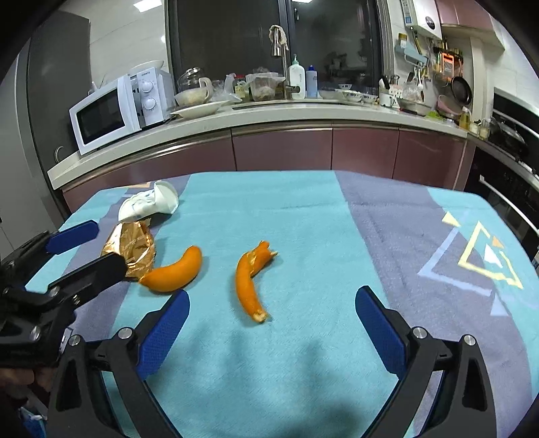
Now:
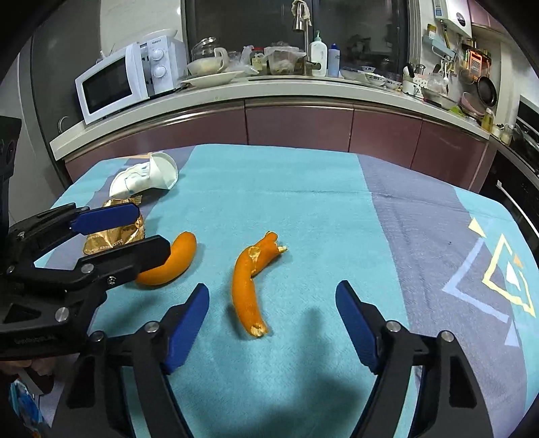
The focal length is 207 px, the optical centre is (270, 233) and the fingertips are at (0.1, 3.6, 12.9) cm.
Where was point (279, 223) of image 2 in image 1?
[271, 234]
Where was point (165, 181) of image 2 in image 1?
[169, 206]
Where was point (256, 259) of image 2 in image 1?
[253, 263]
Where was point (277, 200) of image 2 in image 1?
[267, 216]
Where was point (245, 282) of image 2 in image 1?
[246, 280]
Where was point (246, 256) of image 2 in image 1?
[245, 261]
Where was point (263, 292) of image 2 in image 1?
[261, 288]
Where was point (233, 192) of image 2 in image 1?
[229, 212]
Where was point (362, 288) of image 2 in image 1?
[345, 278]
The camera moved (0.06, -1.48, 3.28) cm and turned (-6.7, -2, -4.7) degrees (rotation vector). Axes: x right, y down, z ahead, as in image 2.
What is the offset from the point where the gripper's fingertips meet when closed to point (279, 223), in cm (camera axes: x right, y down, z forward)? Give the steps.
Same point in image 1: (271, 234)
Lens distortion: small
With the camera's turn undone = (271, 234) rotated by (6.7, 2, 4.7) degrees = (279, 210)
Disparity in y = 210 - 223 = -13 px
Pixels from centre = 210 - 233 = -23 px
Depth = (focal length * move down - pixels from centre * move ahead) / disparity = (207 * (-1.48) - (-23) * 3.28) / (-13) = (-306.36 - (-75.44)) / (-13) = -230.92 / (-13) = 17.8 cm
Right of the camera = (x - centre x) * depth / focal length = (279 - 270) * 17.8 / 207 = 0.8 cm
Down from the camera = (y - centre y) * depth / focal length = (223 - 233) * 17.8 / 207 = -0.9 cm
From the fingertips = (right, down, depth) - fingertips = (0.8, -0.9, 17.8) - (0.1, 3.6, 12.9) = (0.7, -4.5, 4.9) cm
Between the fingers? no
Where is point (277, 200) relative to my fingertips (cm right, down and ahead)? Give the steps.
Same point in image 1: (267, 216)
Lens distortion: small
With the camera's turn undone = (267, 216) rotated by (6.7, 2, 4.7) degrees = (277, 191)
Disparity in y = 191 - 200 = -9 px, too small to triangulate
Depth by eye ≈ 19.9 cm
Right of the camera = (x - centre x) * depth / focal length = (277 - 270) * 19.9 / 207 = 0.7 cm
Down from the camera = (y - centre y) * depth / focal length = (200 - 233) * 19.9 / 207 = -3.2 cm
From the fingertips = (right, down, depth) - fingertips = (0.7, -3.2, 19.9) - (0.1, 3.6, 12.9) = (0.6, -6.8, 7.0) cm
Between the fingers? no
